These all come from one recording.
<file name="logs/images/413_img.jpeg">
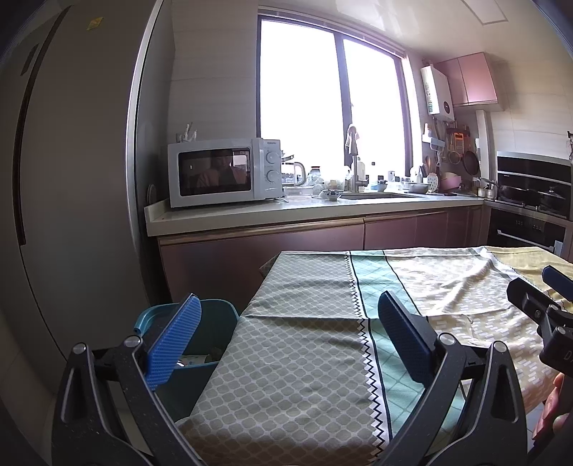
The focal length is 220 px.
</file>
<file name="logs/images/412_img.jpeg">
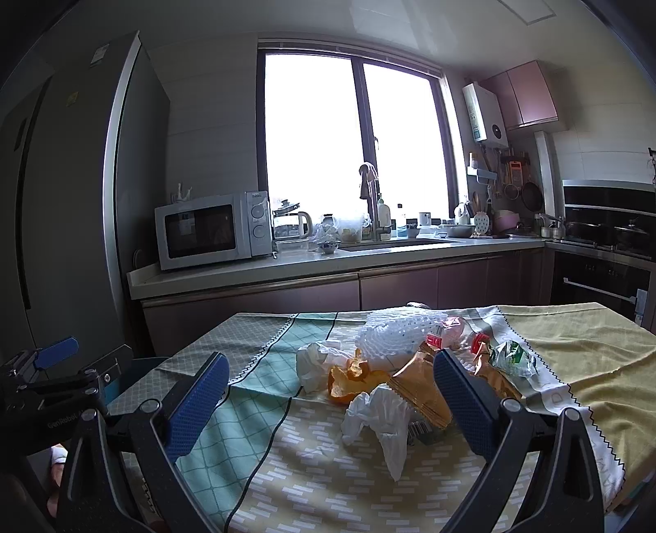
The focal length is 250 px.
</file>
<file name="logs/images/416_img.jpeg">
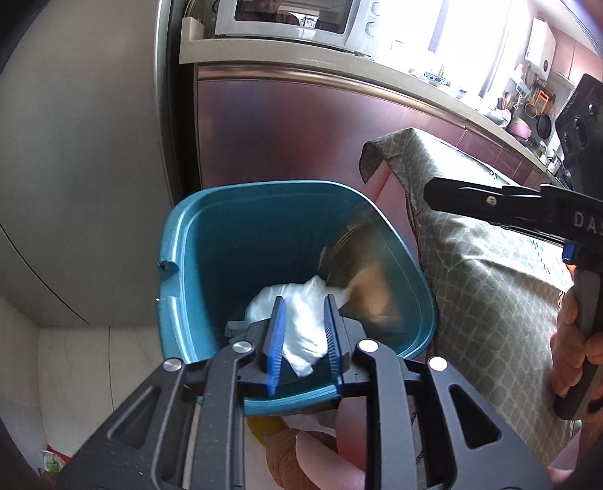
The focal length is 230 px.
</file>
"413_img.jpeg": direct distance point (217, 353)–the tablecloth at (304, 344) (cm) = 29.6
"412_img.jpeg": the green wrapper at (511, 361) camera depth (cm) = 25.3
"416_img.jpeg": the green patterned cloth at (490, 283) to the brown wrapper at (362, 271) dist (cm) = 14.0
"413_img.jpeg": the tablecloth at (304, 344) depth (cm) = 23.1
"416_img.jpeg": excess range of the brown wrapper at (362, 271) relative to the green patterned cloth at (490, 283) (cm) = 12.5
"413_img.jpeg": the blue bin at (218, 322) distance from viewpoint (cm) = 41.7
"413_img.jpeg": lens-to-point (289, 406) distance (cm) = 14.7
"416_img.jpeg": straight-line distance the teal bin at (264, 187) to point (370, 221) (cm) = 11.1
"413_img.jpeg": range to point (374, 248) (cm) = 85.6
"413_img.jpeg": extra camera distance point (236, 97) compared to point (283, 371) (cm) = 87.0
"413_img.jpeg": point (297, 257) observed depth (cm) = 50.3
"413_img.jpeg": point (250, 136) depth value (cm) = 114.5
